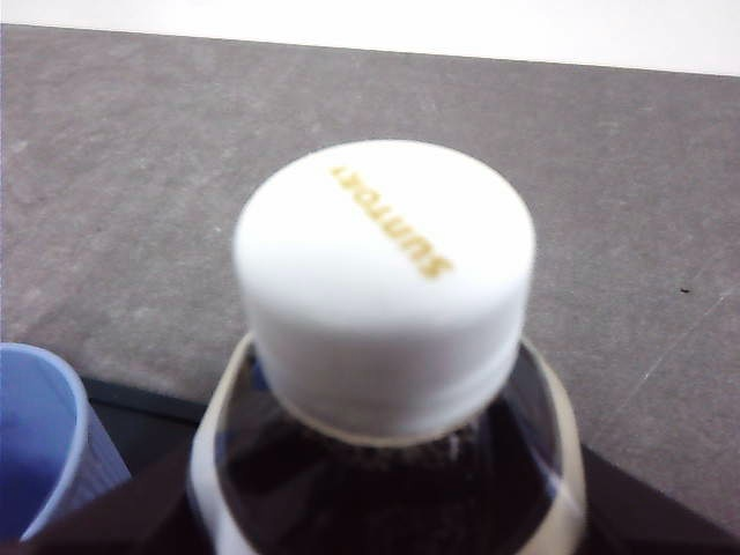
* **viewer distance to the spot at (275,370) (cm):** 6.6
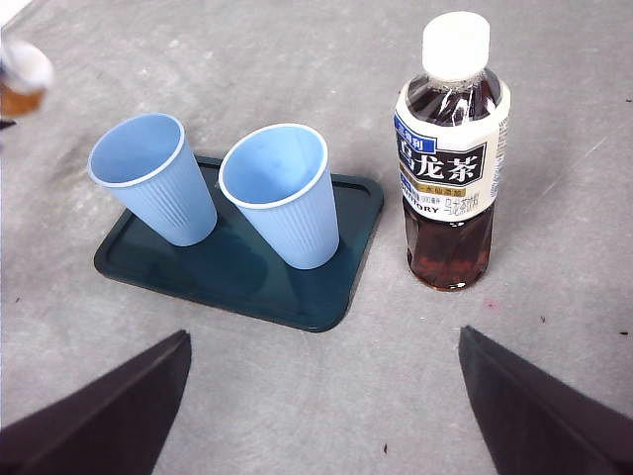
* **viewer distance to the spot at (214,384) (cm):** 35.6
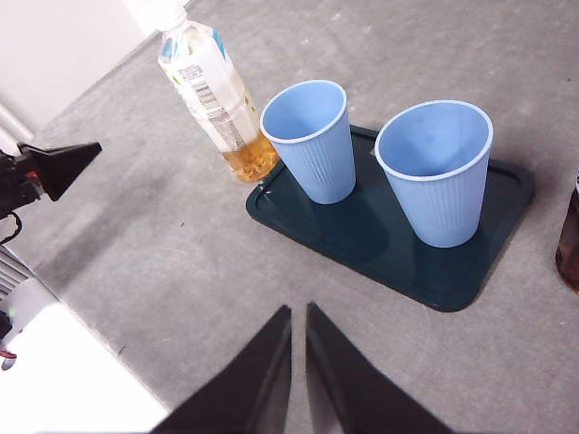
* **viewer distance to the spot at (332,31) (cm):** 66.3
